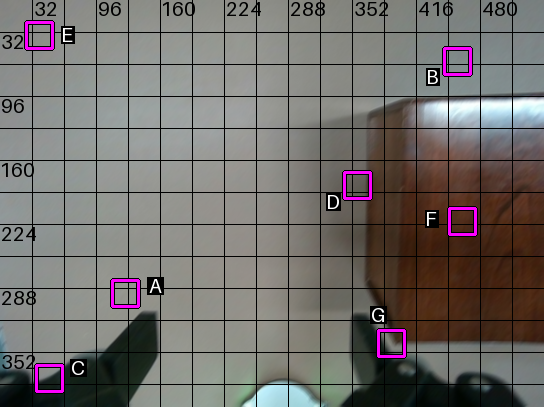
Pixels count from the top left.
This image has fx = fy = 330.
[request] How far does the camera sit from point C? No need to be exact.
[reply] 10 cm.
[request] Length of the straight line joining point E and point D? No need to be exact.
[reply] 68 cm.
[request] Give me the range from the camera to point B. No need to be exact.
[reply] 59 cm.
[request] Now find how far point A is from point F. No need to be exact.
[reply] 67 cm.
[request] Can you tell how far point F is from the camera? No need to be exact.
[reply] 44 cm.
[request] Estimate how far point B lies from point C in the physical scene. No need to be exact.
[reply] 71 cm.
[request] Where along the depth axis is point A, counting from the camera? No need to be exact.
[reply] 72 cm.
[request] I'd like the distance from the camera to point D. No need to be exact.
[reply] 65 cm.
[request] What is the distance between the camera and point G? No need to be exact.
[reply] 71 cm.
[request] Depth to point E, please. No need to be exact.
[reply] 63 cm.
